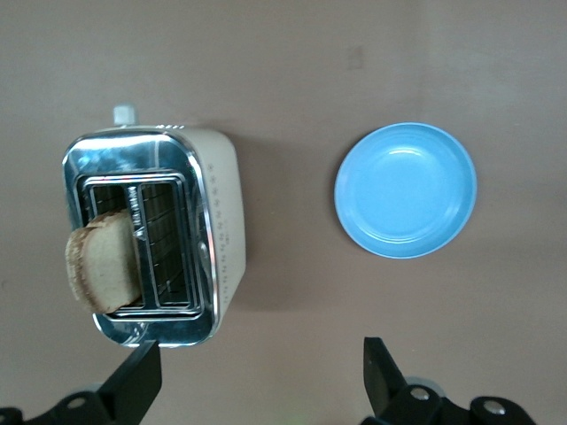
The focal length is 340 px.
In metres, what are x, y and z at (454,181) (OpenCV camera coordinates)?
(0.242, -0.051, 0.494)

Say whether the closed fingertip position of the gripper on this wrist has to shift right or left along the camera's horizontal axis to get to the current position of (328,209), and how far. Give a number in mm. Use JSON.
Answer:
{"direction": "right", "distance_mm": 74}

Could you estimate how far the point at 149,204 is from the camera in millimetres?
362

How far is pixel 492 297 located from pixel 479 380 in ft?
0.514

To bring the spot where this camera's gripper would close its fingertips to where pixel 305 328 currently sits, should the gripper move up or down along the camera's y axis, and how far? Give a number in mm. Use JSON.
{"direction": "down", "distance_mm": 126}

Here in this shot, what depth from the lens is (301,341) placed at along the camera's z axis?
0.585m

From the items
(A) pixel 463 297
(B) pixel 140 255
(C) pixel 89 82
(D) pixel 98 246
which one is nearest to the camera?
(D) pixel 98 246

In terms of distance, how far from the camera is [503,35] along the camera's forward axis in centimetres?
45.3

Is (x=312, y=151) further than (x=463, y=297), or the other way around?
(x=463, y=297)

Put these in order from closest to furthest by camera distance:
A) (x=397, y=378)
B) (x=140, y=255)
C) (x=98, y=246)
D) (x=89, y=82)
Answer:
(x=397, y=378) → (x=98, y=246) → (x=140, y=255) → (x=89, y=82)

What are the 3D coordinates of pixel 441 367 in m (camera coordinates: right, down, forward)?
(0.265, 0.257, 0.580)

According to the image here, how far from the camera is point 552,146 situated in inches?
19.02

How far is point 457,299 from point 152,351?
1.740 ft

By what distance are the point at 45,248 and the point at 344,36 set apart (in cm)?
57.8

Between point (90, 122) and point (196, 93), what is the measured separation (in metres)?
0.170

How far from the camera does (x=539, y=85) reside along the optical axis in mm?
465

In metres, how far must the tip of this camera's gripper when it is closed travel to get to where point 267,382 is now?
0.503

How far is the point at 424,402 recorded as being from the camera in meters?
0.099

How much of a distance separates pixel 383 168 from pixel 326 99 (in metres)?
0.128

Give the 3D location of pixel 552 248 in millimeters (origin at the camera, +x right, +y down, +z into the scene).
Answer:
(406, 49, 519)

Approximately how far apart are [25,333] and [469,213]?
2.545ft

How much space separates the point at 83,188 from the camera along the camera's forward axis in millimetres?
353

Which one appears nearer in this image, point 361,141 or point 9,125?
point 361,141

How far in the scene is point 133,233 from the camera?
35.9 cm

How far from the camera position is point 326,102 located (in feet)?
1.600

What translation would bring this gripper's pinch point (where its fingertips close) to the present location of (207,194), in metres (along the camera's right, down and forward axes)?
(-0.070, -0.085, 0.189)
